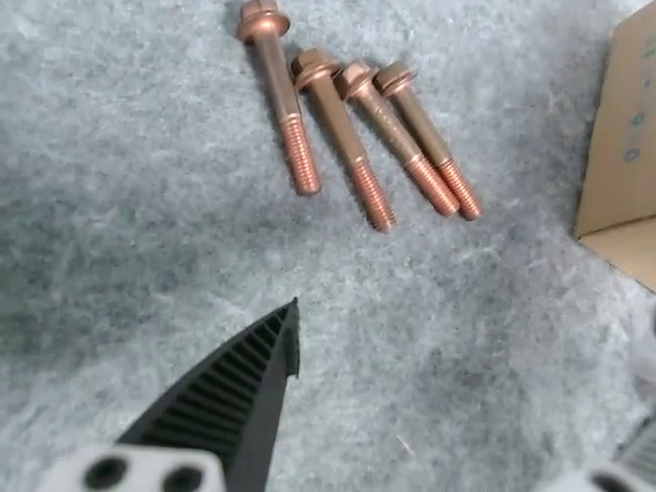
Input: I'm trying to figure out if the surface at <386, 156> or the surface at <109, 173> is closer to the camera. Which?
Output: the surface at <109, 173>
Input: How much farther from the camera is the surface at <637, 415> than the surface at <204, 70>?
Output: 4.2 cm
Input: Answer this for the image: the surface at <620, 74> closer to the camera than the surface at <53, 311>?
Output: nope
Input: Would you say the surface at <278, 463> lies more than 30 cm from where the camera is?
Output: nope
